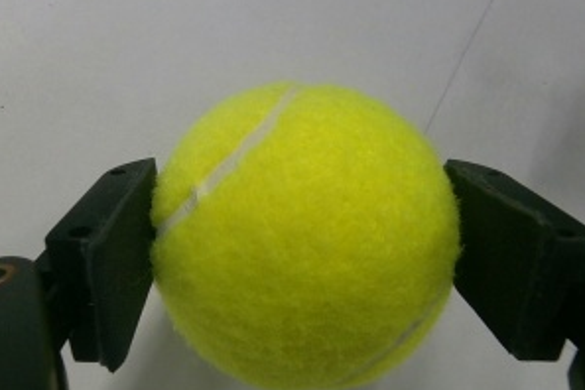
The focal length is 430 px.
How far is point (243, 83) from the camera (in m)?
0.171
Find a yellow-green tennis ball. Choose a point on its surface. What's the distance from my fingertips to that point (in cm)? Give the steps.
Where the fingertips would meet: pixel (290, 208), depth: about 10.8 cm
Yellow-green tennis ball: pixel (304, 251), depth: about 7.9 cm
Ahead = object depth - fingertip depth = 7.9 - 10.8 = -2.9 cm
Right of the fingertips: about 0.1 cm
Down from the fingertips: about 0.9 cm
Total distance = sqrt(ahead^2 + right^2 + down^2) = sqrt((-2.9)^2 + 0.1^2 + 0.9^2) = 3.0 cm
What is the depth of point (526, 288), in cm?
8.0
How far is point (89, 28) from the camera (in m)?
0.166
